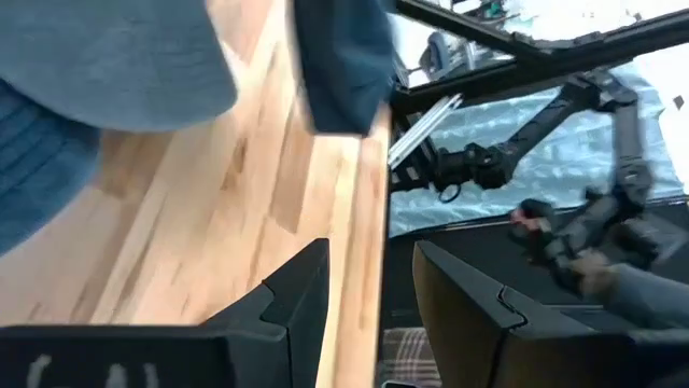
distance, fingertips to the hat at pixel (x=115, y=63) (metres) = 0.12
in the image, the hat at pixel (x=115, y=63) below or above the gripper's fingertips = above
